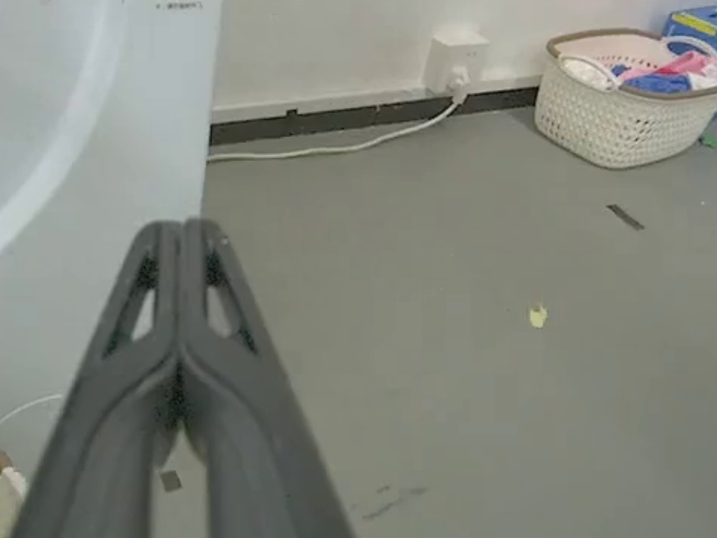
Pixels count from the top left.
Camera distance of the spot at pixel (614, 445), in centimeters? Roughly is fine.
84 centimeters from the camera.
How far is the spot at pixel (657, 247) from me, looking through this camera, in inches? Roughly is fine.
Close to 45 inches.
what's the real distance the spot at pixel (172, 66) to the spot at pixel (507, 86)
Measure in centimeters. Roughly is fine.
Estimated: 105 centimeters.
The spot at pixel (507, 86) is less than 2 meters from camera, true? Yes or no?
Yes
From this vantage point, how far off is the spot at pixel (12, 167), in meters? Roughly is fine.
Depth: 0.41 meters.
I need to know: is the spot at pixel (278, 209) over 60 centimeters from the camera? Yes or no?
Yes
